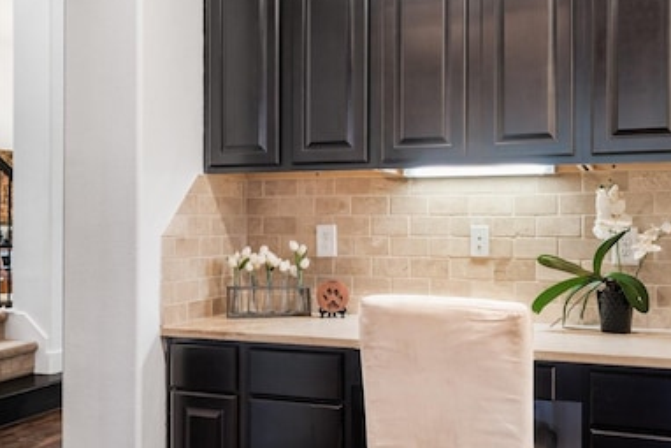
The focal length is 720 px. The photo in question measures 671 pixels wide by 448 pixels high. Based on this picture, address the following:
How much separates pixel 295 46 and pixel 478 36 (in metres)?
0.72

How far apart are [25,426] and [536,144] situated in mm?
3743

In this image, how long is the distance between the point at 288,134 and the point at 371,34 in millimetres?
501

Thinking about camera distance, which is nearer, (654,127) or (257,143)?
(654,127)

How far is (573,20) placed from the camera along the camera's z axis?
247 centimetres

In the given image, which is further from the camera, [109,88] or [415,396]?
[109,88]

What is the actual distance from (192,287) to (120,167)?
576 millimetres

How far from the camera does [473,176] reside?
296 cm

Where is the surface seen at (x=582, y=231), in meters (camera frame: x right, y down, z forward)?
(0.96, 0.03, 2.78)

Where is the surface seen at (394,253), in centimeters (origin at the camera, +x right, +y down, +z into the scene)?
(25, 13, 310)

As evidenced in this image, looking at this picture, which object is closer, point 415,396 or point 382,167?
point 415,396

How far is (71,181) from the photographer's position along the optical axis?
277 centimetres

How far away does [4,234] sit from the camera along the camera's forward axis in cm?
895

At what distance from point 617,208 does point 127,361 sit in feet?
6.13

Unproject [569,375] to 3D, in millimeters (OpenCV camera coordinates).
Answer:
(729, 470, 2217)

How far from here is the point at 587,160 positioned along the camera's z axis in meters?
2.46

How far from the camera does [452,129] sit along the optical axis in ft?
8.65

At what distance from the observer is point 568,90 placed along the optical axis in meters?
2.47

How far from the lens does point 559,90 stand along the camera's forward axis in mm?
2484

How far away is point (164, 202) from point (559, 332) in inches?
61.4

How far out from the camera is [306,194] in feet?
10.7
